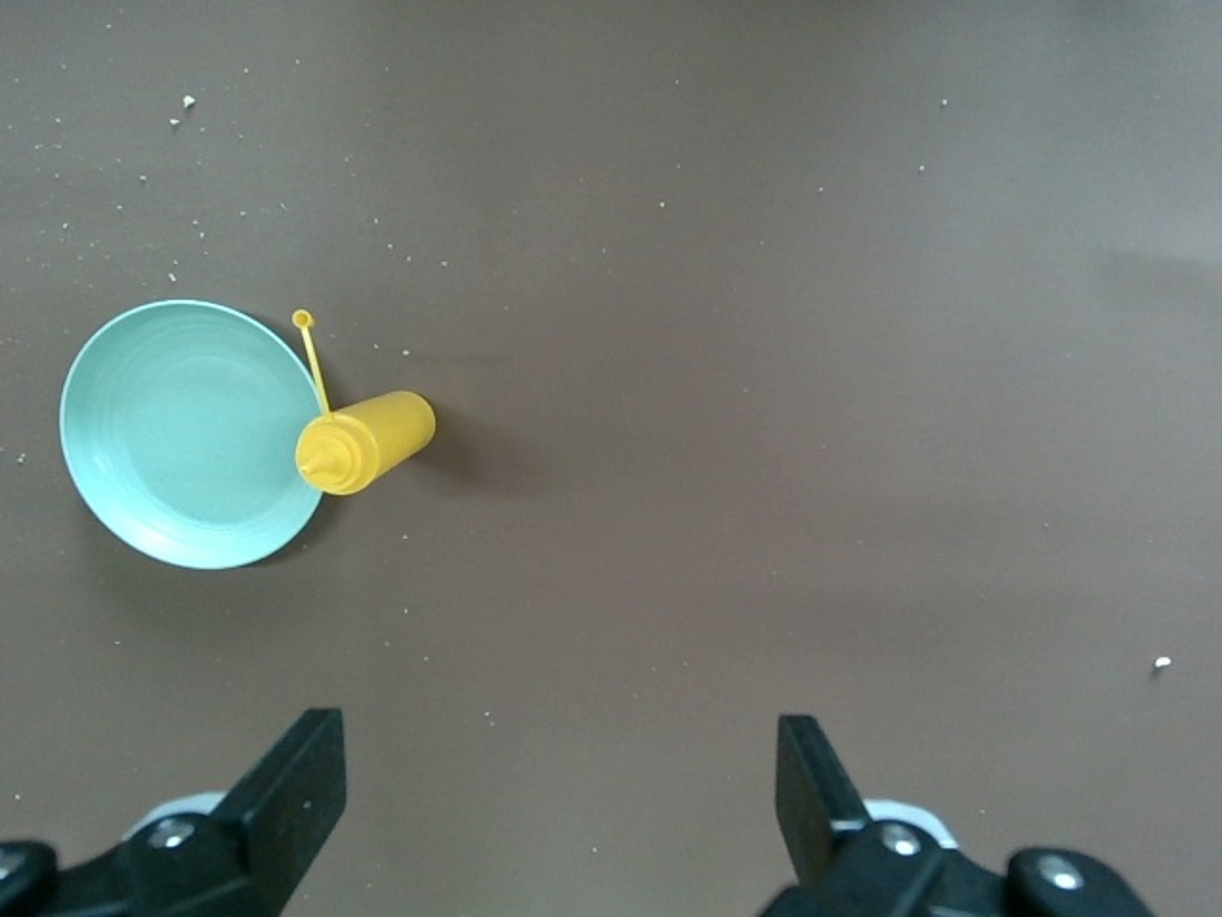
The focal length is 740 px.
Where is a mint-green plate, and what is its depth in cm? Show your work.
Position in the image: (188, 402)
Edge pixels: (186, 300), (192, 566)
Size in the image = sqrt((192 - 186)^2 + (566 - 300)^2) = 266 px
Physical size: about 19.6 cm
Depth = focal length * physical size / size in the image = 740 * 19.6 / 266 = 54.5 cm
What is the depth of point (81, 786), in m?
0.612
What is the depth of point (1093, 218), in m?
0.525
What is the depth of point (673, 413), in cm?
55.1
